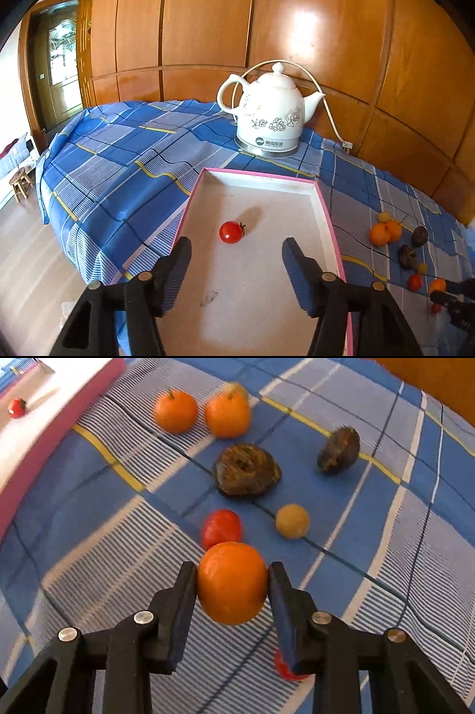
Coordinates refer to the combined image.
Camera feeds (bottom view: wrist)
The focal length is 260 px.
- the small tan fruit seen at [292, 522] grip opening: 24 mm.
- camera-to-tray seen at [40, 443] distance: 186 mm.
